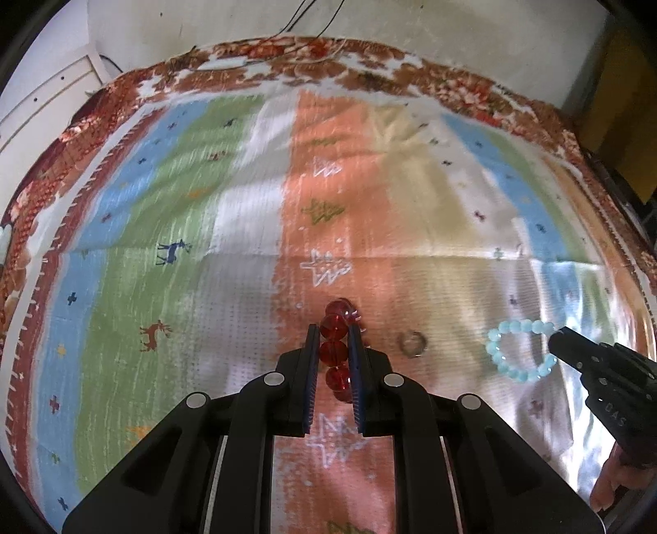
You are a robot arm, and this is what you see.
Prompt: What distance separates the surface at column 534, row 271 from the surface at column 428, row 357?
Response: The distance of the surface at column 534, row 271 from the surface at column 428, row 357 is about 19.4 centimetres.

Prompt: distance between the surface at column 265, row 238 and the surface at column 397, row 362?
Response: In the real scene, the surface at column 265, row 238 and the surface at column 397, row 362 are separated by 15.5 centimetres, point to point.

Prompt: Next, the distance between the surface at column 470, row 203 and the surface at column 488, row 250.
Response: The segment joining the surface at column 470, row 203 and the surface at column 488, row 250 has a length of 7.7 centimetres.

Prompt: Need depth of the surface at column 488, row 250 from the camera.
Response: The surface at column 488, row 250 has a depth from the camera of 24.4 centimetres.

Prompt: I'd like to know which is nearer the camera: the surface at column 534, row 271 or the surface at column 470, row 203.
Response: Of the surface at column 534, row 271 and the surface at column 470, row 203, the shallower in depth is the surface at column 534, row 271.

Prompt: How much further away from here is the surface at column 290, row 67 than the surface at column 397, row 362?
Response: Relative to the surface at column 397, row 362, the surface at column 290, row 67 is further back by 32.2 centimetres.

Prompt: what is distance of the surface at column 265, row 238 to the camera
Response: From the look of it, the surface at column 265, row 238 is 22.3 centimetres from the camera.

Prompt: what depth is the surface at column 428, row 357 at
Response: The distance from the camera to the surface at column 428, row 357 is 18.1 centimetres.

